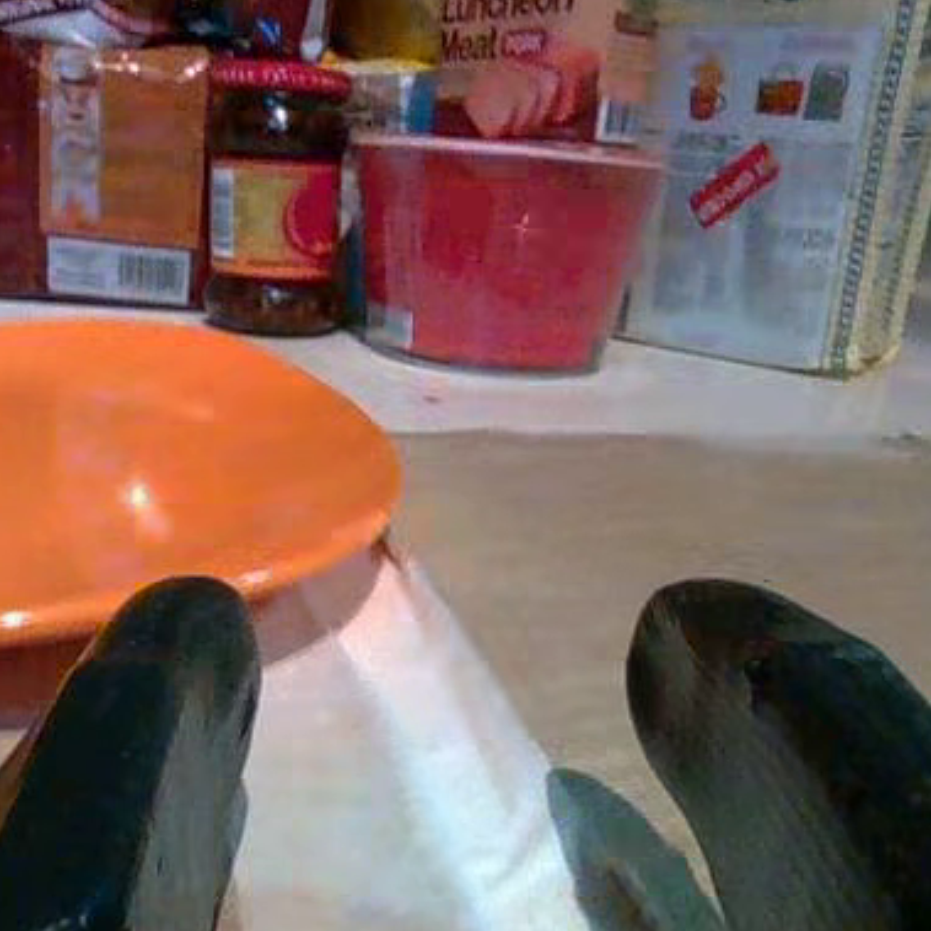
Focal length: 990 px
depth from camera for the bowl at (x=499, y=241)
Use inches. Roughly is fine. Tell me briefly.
The depth is 14 in.
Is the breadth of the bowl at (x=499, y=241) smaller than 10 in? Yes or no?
Yes.
